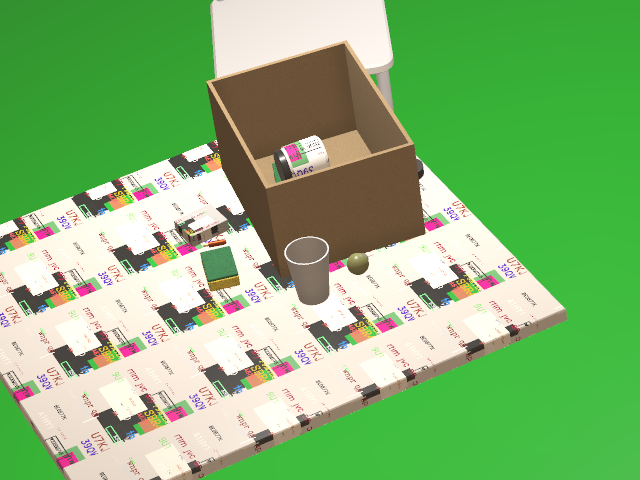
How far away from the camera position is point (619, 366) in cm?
627.1

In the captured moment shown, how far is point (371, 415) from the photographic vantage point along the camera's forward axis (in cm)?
624.4

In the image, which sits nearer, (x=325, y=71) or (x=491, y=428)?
(x=325, y=71)

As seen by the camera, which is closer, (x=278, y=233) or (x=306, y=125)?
(x=278, y=233)

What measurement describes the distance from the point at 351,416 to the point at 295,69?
1.115 m

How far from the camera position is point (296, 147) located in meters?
5.350

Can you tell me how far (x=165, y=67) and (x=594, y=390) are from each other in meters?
1.854

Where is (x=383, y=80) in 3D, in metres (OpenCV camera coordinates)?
(0.155, -0.391, 6.589)

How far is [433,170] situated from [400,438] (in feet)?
3.342

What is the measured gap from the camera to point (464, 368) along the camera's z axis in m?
6.334

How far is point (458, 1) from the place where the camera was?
756.7 cm

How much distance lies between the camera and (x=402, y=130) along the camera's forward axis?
5.180m

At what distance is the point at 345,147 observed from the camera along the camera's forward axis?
5.530 metres

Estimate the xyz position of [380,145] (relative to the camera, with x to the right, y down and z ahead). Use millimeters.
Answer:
(121, -189, 5395)

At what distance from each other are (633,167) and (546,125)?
0.302 metres

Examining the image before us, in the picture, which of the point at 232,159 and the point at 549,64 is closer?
the point at 232,159

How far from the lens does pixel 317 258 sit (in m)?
5.152
